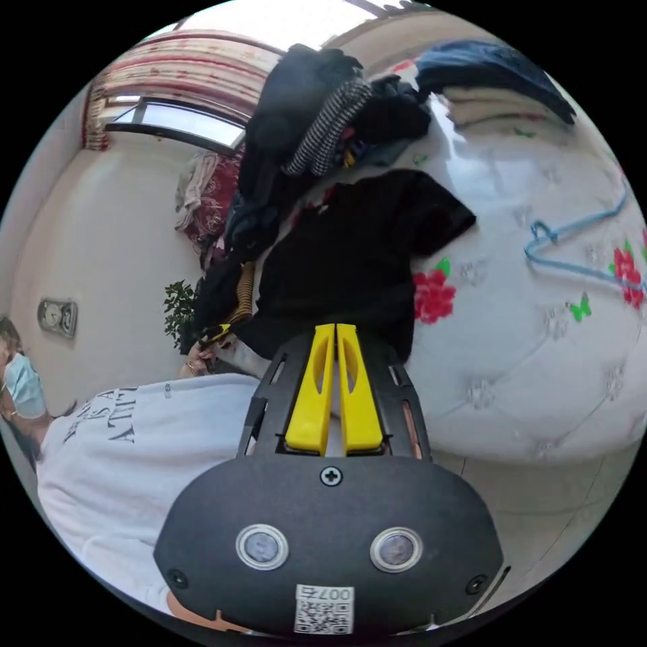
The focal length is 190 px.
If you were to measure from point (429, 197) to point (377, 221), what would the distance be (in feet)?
0.416

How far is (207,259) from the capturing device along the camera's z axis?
1498 millimetres

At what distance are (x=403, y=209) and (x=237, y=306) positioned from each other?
866mm

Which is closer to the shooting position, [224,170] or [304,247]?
[304,247]

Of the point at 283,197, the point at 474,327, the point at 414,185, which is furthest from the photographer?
the point at 283,197

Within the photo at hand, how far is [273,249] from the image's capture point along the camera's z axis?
0.804m

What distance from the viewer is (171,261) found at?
1401 millimetres

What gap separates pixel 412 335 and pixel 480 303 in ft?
0.407

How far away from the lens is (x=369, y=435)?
0.199 ft

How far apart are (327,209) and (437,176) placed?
36.9cm

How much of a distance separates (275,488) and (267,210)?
1105 millimetres

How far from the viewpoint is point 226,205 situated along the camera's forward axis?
4.145 feet

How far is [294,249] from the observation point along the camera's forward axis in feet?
2.149

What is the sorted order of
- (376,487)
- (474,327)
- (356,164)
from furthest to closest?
(356,164) → (474,327) → (376,487)

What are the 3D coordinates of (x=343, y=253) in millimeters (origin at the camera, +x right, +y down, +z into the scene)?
(59, -193, 457)

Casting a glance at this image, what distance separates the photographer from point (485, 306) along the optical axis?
0.216m

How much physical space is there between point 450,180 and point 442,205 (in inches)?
3.87

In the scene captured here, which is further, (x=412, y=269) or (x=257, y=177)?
(x=257, y=177)

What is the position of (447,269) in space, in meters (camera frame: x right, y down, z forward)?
(0.216, -0.103, 0.270)

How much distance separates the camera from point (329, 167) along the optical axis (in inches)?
19.39

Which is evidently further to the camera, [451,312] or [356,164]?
[356,164]

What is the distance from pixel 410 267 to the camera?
0.326 m

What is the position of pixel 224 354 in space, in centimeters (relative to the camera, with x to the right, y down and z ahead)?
(-69.8, 18.0, 127.0)
